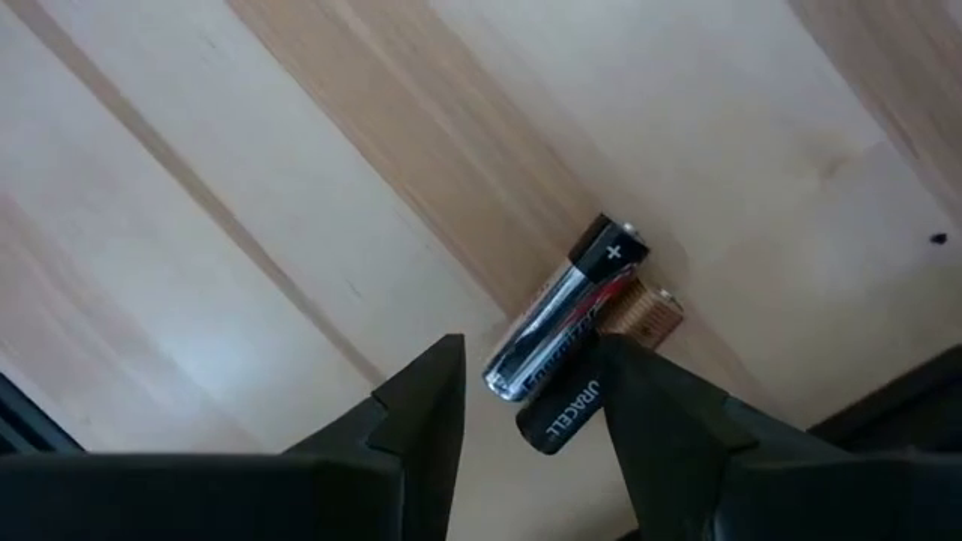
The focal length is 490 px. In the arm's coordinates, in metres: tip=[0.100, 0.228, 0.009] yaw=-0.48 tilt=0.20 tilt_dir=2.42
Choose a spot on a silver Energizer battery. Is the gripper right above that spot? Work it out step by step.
Silver Energizer battery: at (609, 250)
Going straight down, the gripper lands at: (535, 354)
Offset right in the picture: about 0.014 m
Offset up in the picture: about 0.024 m
Picture right, in the arm's axes = (cos(yaw), sin(yaw)) = (cos(-0.48), sin(-0.48)) = (0.887, -0.462)
Picture up, in the arm's axes = (-sin(yaw), cos(yaw)) = (0.462, 0.887)
Move = offset right * picture right + offset up * picture up = 0.014 * (0.887, -0.462) + 0.024 * (0.462, 0.887) = (0.024, 0.015) m
New position = tip + move = (0.100, 0.228) + (0.024, 0.015) = (0.124, 0.243) m
Distance to move = sqrt(0.024^2 + 0.015^2) = 0.028 m
Lined up (within 0.02 m)? 0.028 >= 0.02, so no
